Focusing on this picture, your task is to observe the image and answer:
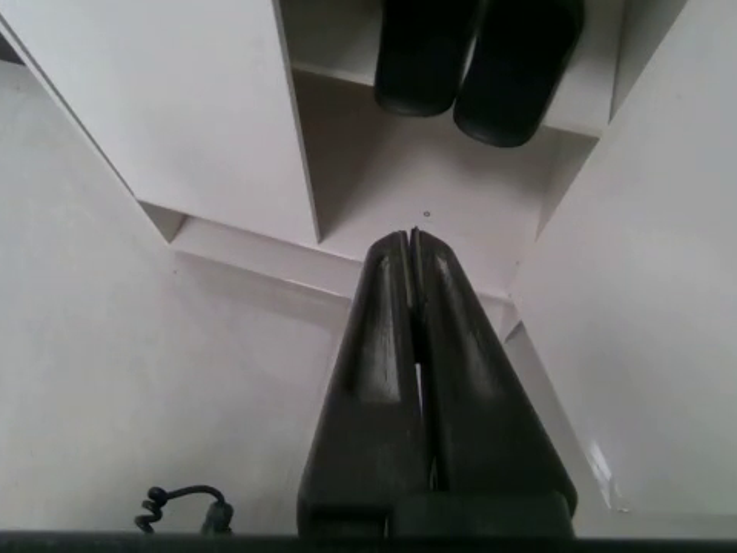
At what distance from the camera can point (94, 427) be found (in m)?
0.767

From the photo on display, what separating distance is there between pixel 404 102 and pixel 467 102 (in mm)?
62

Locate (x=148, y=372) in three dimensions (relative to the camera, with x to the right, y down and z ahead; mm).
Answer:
(-350, 152, 797)

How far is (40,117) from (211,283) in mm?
541

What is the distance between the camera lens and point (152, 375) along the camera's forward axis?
31.28 inches

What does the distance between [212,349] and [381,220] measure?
34.2cm

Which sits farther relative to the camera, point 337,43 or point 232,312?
point 232,312

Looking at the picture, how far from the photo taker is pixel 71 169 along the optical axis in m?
0.971

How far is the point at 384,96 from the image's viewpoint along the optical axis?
1.634ft

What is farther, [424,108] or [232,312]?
[232,312]

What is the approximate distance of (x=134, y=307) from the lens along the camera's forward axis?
84.0 centimetres

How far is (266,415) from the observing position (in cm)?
76.5

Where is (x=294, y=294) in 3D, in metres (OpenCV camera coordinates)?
(-0.123, 0.028, 0.820)

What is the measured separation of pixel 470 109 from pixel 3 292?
84.3cm

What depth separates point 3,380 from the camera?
79.8 cm

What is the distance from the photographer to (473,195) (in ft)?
2.420

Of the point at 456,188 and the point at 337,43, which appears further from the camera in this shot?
the point at 456,188

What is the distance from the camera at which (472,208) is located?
732 millimetres

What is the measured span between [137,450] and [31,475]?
0.515 feet

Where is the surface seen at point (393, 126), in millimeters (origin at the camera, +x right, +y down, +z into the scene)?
(38, -235, 784)

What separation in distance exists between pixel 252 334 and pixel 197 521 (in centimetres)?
28.1
